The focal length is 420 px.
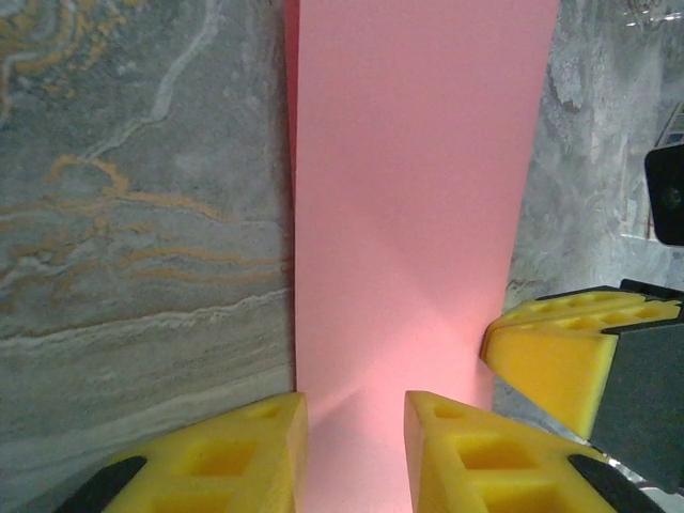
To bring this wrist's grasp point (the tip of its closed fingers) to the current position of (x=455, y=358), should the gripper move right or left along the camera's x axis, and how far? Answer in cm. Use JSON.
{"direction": "right", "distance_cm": 3.6}

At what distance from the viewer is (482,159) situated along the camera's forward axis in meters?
0.12

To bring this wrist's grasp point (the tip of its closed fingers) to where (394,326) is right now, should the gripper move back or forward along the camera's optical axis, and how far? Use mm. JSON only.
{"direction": "forward", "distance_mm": 21}

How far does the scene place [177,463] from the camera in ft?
0.21

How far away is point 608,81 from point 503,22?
0.10 metres

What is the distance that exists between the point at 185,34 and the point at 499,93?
0.10 meters

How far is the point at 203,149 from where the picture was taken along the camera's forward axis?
66 millimetres

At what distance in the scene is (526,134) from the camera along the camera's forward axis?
142 millimetres

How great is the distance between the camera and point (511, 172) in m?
0.14

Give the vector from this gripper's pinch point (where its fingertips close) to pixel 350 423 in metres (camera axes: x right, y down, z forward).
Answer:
(-0.001, 0.009, 0.017)

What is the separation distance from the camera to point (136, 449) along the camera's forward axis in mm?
67

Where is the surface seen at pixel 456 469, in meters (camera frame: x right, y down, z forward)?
(0.016, 0.031, 0.060)

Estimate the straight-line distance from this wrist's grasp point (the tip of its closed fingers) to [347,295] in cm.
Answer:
2.7

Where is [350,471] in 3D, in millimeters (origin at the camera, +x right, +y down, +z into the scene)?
(1, 59, 115)

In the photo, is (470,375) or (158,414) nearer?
(158,414)

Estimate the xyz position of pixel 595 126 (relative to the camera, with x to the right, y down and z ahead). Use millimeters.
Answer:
(115, -60, 191)

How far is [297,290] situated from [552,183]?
5.13 inches

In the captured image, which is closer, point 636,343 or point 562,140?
point 636,343

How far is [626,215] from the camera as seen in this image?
27.1 cm

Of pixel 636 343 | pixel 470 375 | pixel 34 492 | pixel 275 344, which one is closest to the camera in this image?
pixel 34 492

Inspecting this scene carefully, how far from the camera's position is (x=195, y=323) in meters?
0.07

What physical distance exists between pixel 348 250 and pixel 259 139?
33 millimetres

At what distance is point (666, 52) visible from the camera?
0.815 feet

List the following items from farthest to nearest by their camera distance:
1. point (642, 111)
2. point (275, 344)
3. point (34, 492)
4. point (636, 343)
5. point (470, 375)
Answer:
point (642, 111)
point (470, 375)
point (636, 343)
point (275, 344)
point (34, 492)

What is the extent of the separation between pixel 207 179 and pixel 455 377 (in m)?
0.11

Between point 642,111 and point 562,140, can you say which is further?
point 642,111

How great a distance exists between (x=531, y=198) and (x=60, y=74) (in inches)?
5.92
